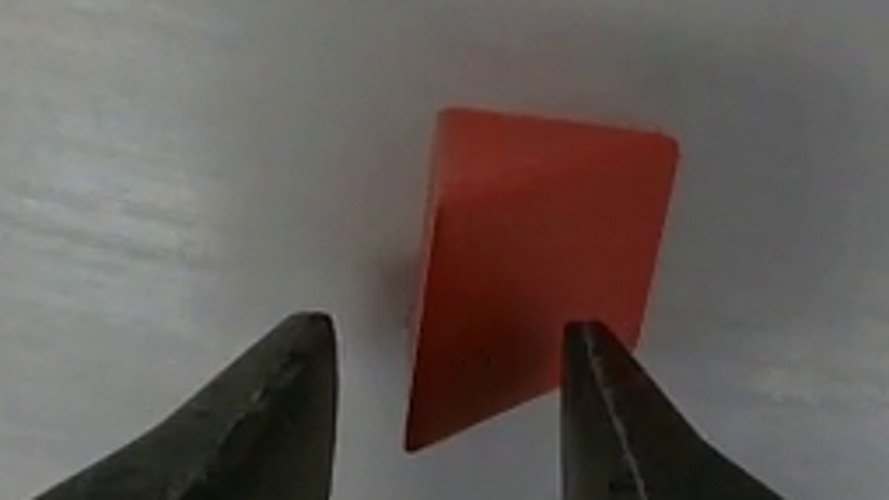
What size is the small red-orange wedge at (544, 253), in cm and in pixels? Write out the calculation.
Real size ≈ 3.1 cm
Endpoints: (528, 399), (560, 121)
Size in pixels = √((560 − 528)² + (399 − 121)²) = 280 px
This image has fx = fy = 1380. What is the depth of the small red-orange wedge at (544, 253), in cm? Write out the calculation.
Depth = focal length × real size ÷ size in pixels = 1380 × 3.1 ÷ 280 = 15.3 cm
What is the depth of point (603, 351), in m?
0.132
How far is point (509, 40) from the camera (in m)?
0.154
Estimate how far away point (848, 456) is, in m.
0.175
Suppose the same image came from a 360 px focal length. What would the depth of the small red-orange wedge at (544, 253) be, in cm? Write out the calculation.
Depth = focal length × real size ÷ size in pixels = 360 × 3.1 ÷ 280 = 4.0 cm
